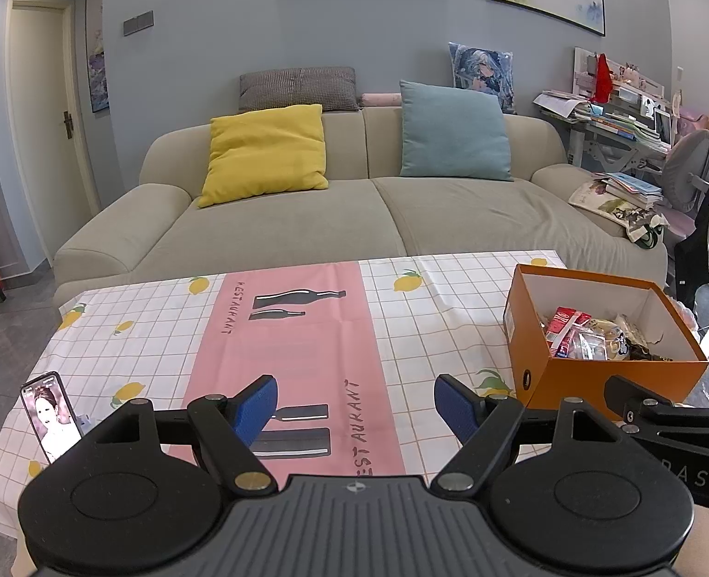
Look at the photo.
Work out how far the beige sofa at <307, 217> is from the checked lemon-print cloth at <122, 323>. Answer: 55.4 centimetres or so.
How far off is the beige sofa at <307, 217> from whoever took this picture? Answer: It's about 93.0 centimetres away.
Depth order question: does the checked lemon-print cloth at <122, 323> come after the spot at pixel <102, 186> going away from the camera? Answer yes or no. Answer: No.
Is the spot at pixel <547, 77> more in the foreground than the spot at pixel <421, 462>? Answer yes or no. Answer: No.
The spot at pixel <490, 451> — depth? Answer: The depth is 6.7 centimetres.
